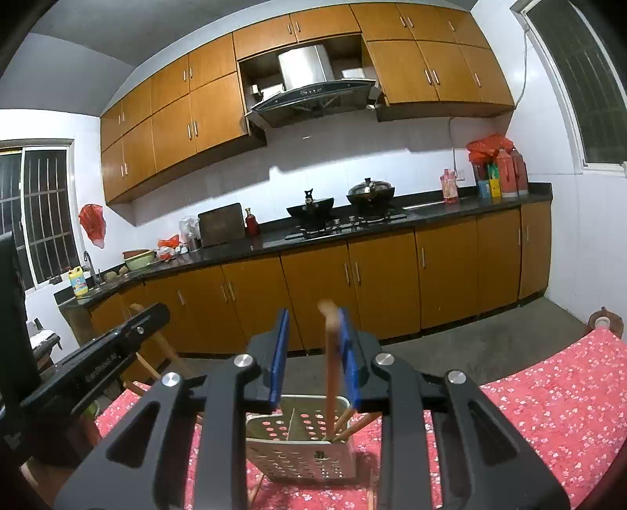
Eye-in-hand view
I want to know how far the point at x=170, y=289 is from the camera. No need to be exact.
Roughly 149 cm
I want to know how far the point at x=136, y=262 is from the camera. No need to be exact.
Roughly 177 cm
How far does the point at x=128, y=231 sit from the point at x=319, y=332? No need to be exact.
Roughly 216 cm
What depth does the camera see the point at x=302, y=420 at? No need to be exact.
Roughly 24 cm
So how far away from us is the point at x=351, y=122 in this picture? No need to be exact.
Roughly 164 cm
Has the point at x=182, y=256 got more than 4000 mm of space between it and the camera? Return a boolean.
False
